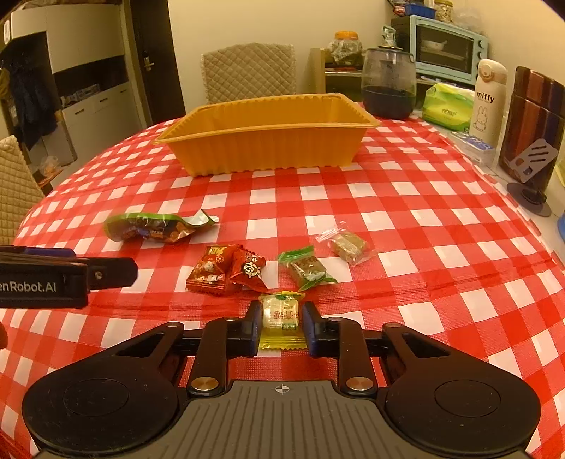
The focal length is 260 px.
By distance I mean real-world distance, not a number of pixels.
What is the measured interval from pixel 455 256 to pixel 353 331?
0.17 meters

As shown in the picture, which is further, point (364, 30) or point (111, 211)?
point (364, 30)

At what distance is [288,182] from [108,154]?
0.48 metres

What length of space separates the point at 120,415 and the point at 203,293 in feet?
0.51

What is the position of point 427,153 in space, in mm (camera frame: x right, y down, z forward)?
(226, -142, 349)

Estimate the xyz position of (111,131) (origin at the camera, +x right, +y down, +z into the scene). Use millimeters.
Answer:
(-1784, -1184, 2159)

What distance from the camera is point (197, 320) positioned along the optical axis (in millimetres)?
175

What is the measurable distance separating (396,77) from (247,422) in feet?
1.96

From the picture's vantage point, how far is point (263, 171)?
329 mm

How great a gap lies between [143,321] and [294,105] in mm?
415

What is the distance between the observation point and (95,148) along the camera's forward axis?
1.95 meters

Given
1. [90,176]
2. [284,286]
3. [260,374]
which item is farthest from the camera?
[90,176]

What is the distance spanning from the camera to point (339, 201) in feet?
0.89

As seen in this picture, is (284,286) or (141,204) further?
(141,204)

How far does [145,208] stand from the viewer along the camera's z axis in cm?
29.5

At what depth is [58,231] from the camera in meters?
0.28

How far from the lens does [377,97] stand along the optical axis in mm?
477

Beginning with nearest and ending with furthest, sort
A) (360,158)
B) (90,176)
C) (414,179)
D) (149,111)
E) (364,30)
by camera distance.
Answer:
(414,179) < (360,158) < (90,176) < (364,30) < (149,111)

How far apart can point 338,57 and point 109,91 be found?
7.965 feet

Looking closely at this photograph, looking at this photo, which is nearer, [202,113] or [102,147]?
[202,113]

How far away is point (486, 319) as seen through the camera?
148 mm

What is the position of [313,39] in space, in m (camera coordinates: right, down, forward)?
(0.166, -1.073, 1.073)

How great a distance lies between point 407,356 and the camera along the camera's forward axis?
2.58 inches
